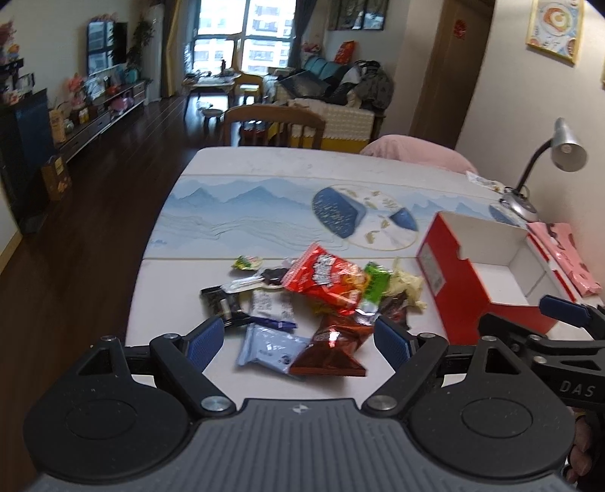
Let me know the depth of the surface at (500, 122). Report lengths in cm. 101.3cm
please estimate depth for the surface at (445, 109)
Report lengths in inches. 85.5in
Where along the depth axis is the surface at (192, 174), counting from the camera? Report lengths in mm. 639mm
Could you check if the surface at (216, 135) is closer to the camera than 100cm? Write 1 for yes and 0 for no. 0
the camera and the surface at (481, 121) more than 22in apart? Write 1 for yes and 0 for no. 1
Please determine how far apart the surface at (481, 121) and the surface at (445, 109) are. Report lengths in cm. 129.2cm
